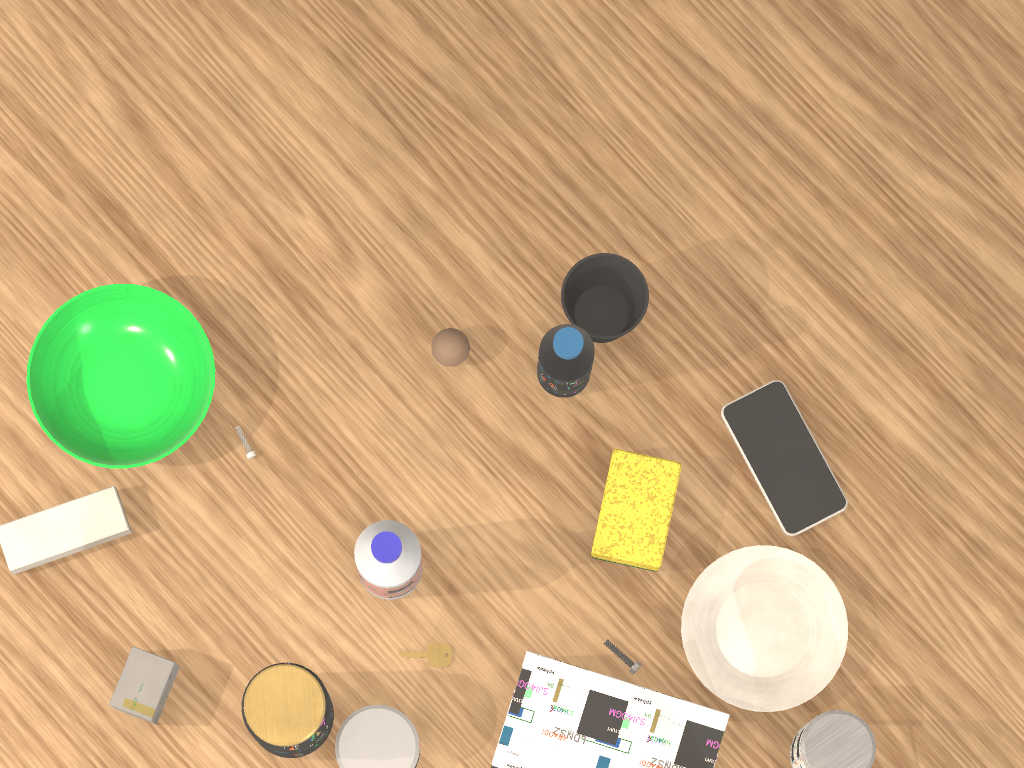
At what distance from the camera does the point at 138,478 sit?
10.459 feet

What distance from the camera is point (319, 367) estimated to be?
10.539ft

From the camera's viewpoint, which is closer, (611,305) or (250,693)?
(250,693)

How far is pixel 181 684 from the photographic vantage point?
314.9 cm

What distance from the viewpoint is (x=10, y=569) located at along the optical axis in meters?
3.138

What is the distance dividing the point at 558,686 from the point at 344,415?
1.197ft

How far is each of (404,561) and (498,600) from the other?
0.161 metres

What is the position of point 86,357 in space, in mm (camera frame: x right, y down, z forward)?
(-439, -27, 3205)

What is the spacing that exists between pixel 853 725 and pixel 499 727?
1.189 ft

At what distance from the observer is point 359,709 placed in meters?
3.115

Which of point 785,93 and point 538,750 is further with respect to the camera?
point 785,93

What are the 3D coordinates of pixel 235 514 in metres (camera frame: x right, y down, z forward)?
(-0.283, 0.134, 3.182)

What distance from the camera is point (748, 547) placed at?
316.3 cm

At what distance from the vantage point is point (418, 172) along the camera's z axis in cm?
325.3

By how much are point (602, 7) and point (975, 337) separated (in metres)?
0.525

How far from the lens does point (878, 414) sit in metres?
3.212
